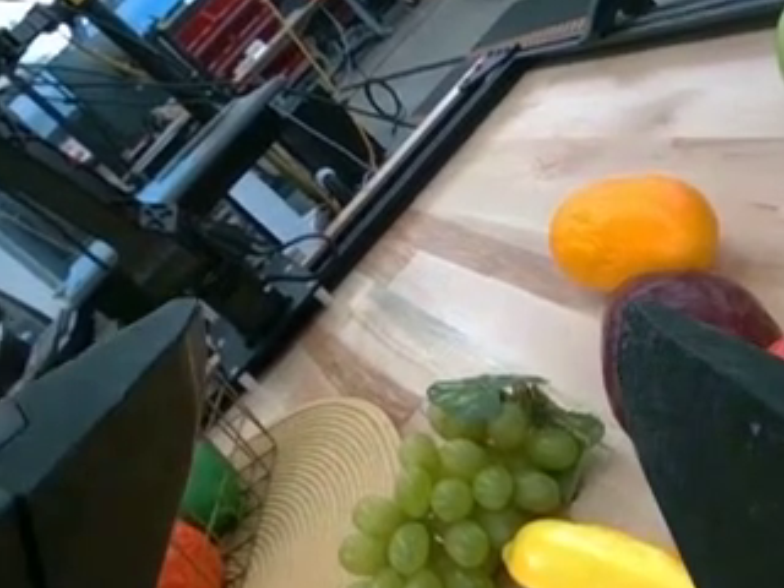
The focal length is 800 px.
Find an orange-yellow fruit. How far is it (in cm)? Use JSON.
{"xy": [635, 226], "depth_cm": 37.0}
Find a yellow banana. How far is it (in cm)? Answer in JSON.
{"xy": [608, 576], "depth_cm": 25.6}
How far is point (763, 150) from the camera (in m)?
0.416
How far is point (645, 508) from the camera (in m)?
0.309
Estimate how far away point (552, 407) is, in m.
0.350
